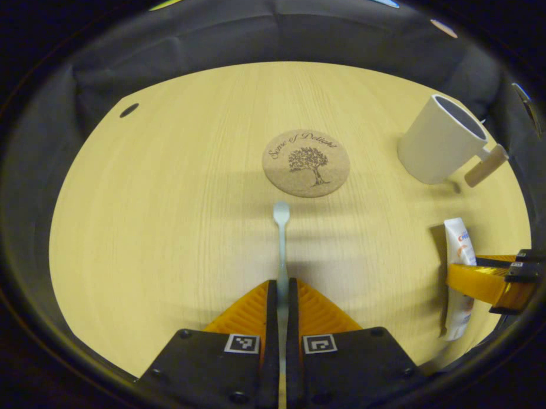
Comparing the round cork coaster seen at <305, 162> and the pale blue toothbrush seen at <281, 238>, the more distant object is the round cork coaster.
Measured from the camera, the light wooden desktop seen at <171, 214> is 18 cm away.
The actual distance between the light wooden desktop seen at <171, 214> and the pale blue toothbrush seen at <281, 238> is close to 12 cm.
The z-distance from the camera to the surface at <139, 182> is 21 cm.
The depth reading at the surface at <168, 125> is 25 cm.
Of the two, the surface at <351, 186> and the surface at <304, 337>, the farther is the surface at <351, 186>.
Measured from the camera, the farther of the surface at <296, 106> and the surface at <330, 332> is the surface at <296, 106>.
